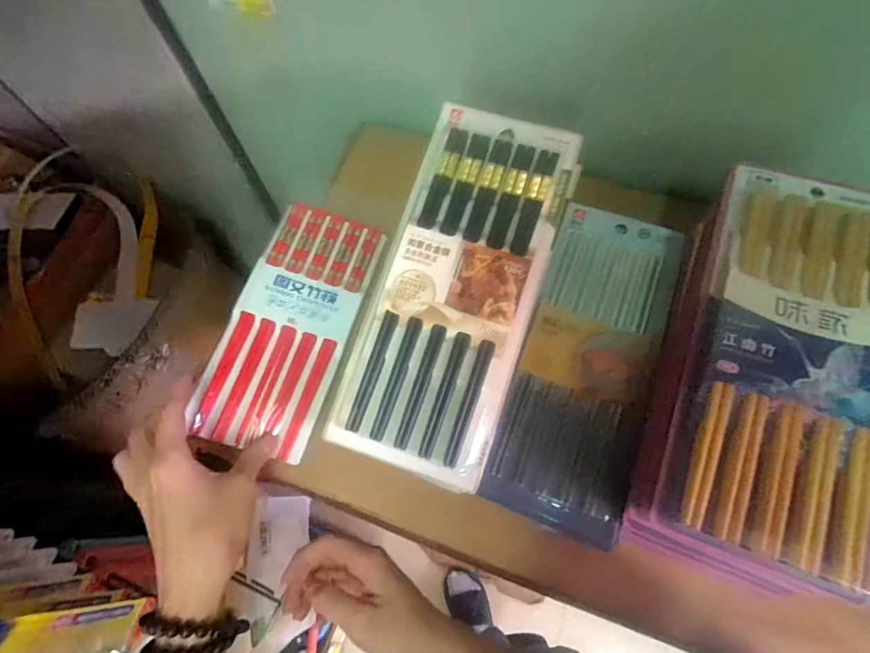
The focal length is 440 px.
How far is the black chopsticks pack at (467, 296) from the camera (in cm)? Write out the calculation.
Endpoints: (512, 119), (399, 468)
Actual size ~ 27.2 cm
Apparent size = sqrt((512 - 399)**2 + (468 - 119)**2) = 367 px
Distance = focal length * actual size / apparent size = 440 * 27.2 / 367 = 32.6 cm
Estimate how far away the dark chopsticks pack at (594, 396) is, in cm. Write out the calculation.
Endpoints: (633, 219), (545, 526)
Actual size ~ 27.4 cm
Apparent size = sqrt((633 - 545)**2 + (526 - 219)**2) = 319 px
Distance = focal length * actual size / apparent size = 440 * 27.4 / 319 = 37.8 cm
